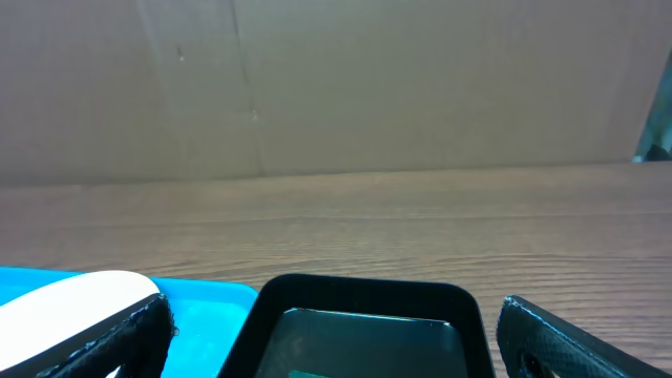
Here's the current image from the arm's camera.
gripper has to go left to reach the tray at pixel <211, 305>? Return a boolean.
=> True
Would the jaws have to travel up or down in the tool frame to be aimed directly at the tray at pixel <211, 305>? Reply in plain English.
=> To aim directly at the tray at pixel <211, 305>, the end effector must shift, in its own frame, down.
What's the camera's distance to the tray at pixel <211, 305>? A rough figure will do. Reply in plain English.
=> From the lens, the tray at pixel <211, 305> is about 14 inches away.
